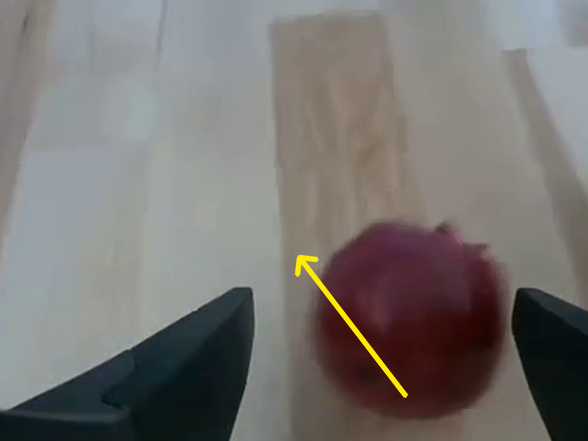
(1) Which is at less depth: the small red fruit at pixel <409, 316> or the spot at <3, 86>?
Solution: small red fruit at pixel <409, 316>
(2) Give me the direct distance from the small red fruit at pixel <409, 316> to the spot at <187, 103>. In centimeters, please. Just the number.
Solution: 12.4
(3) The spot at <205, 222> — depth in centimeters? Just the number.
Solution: 16.3
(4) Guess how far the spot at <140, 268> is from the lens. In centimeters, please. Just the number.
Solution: 15.8
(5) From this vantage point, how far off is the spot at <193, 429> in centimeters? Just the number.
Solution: 7.5
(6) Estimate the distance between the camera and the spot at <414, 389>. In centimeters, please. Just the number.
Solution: 10.0
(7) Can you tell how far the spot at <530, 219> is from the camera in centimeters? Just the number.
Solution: 15.5
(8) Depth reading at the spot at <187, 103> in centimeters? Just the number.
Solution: 18.6
